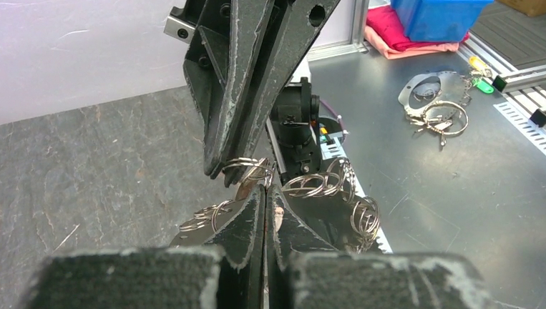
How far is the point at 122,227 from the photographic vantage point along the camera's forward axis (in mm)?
533

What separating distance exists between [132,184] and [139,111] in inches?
8.48

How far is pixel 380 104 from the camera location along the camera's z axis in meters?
0.671

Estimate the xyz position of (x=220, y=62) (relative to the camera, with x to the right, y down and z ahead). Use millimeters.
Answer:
(-25, -44, 146)

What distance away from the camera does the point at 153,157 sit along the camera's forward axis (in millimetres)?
634

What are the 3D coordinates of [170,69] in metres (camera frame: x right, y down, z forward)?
(-0.262, -0.219, 0.786)

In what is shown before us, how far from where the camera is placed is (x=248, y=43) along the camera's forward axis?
0.125m

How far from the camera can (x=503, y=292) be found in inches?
16.34

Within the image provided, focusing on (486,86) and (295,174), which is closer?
(295,174)

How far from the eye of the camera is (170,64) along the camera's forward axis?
0.778 metres

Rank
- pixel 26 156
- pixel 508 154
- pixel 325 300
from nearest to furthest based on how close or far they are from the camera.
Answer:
1. pixel 325 300
2. pixel 508 154
3. pixel 26 156

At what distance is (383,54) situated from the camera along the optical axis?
77.1 centimetres

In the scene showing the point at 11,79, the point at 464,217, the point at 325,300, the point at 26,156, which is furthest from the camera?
the point at 11,79

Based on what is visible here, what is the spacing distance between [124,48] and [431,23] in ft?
2.391

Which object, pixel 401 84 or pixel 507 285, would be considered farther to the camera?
pixel 401 84

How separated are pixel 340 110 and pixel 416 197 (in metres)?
0.246

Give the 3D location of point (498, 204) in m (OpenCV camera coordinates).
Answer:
(0.363, 0.081, 0.497)

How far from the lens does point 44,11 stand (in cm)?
62.8

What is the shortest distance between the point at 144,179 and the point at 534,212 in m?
0.672

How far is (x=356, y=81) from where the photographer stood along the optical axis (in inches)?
28.76

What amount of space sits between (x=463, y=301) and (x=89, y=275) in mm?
38

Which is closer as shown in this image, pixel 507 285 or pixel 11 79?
pixel 507 285

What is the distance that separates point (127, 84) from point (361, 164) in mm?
613
